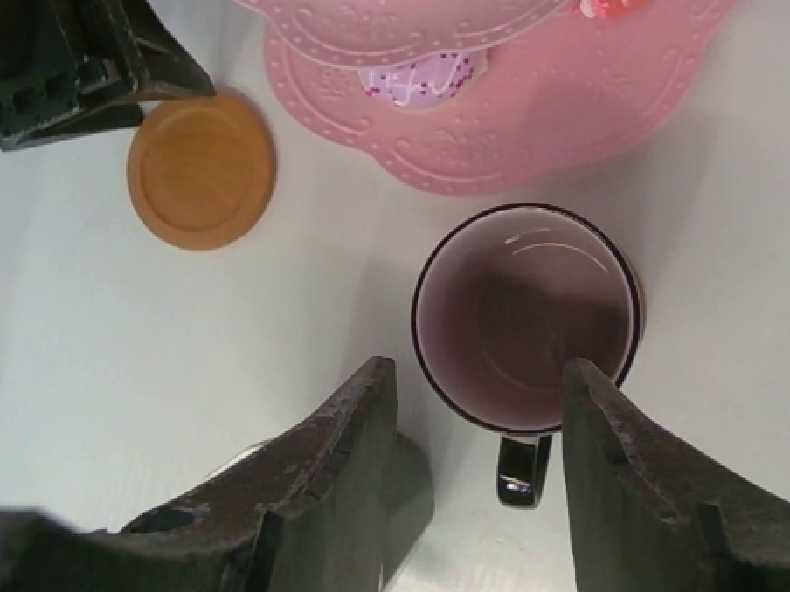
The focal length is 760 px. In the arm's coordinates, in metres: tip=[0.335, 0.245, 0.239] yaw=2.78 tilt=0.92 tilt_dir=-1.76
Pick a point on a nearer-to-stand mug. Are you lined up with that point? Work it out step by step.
Nearer-to-stand mug: at (526, 315)
Spot straight below the gripper: (581, 322)
Error right in the picture ≈ -0.027 m
Error up in the picture ≈ 0.004 m
Picture right, in the arm's axes = (cos(yaw), sin(yaw)) = (cos(2.78), sin(2.78)) = (-0.935, 0.354)
Picture up, in the arm's axes = (-sin(yaw), cos(yaw)) = (-0.354, -0.935)
Move = error right × picture right + error up × picture up = -0.027 × (-0.935, 0.354) + 0.004 × (-0.354, -0.935) = (0.024, -0.013) m
Target = tip + move = (0.335, 0.245) + (0.024, -0.013) = (0.359, 0.232) m
Length of the move = √(0.024² + (-0.013)²) = 0.027 m
Lined up (within 0.02 m)? 0.027 ≥ 0.02, so no
